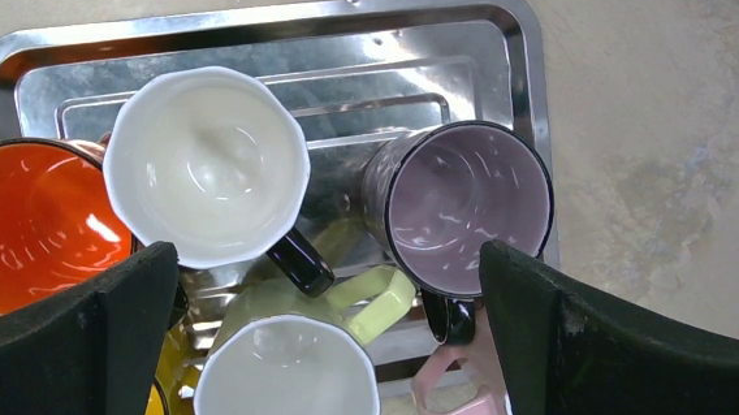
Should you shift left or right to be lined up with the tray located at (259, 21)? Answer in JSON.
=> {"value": "left"}
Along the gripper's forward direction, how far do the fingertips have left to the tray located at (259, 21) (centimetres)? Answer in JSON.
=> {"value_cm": 19.5}
